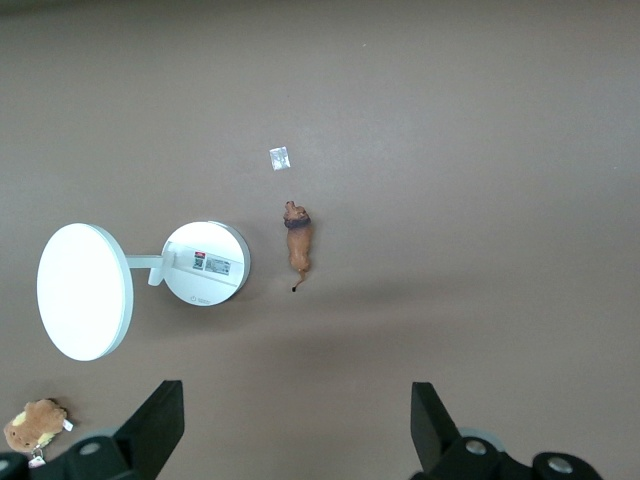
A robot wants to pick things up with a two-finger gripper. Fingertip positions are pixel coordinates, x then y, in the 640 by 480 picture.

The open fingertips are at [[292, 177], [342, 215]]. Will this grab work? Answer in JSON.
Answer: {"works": false, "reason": "misses"}

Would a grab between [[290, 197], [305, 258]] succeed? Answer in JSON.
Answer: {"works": false, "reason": "slips"}

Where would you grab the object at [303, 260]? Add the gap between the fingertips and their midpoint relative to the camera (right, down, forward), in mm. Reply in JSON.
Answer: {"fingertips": [[280, 241], [317, 242]], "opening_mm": 49, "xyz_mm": [-32, -3, 516]}

